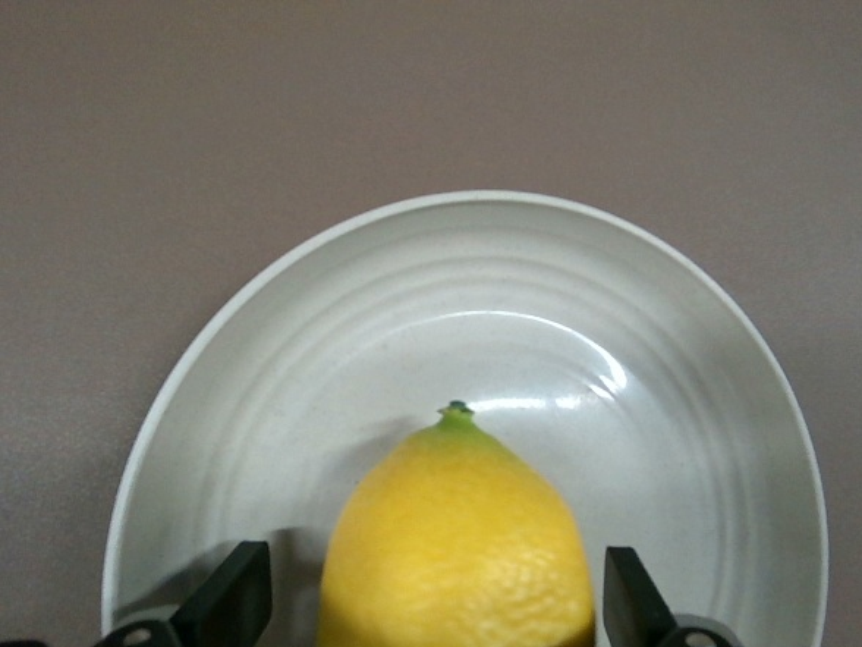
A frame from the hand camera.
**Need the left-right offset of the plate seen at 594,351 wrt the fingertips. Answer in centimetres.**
Maybe 4.8 cm right.

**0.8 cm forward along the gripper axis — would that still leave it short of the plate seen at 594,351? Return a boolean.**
true

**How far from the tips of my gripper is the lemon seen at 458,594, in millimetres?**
59 mm in a straight line.

